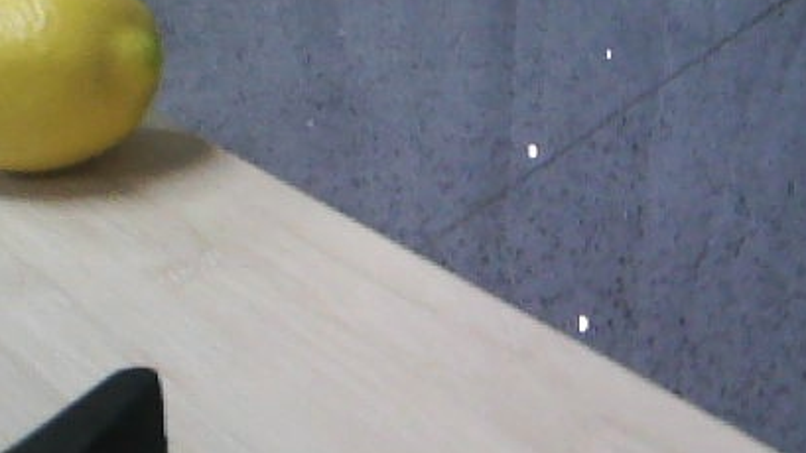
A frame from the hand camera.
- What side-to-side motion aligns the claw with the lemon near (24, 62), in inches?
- Should be 5 in to the left.
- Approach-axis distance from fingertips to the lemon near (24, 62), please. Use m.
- Around 0.18 m to go.
